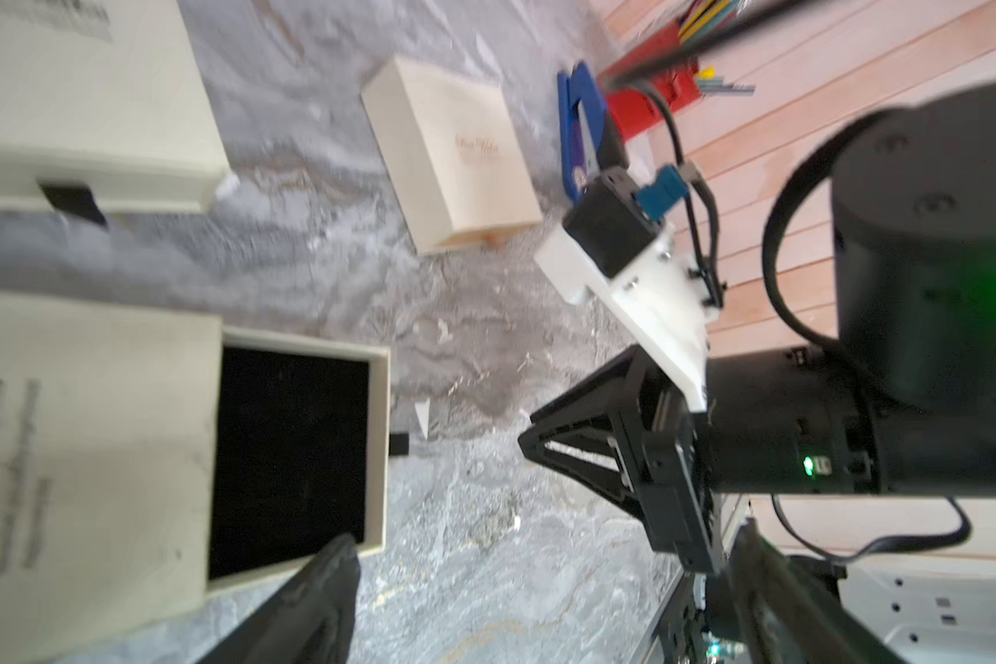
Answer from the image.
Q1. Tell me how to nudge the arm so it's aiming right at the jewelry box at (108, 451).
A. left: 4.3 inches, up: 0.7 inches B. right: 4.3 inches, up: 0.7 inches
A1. A

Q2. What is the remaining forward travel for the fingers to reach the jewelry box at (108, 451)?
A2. 0.4 inches

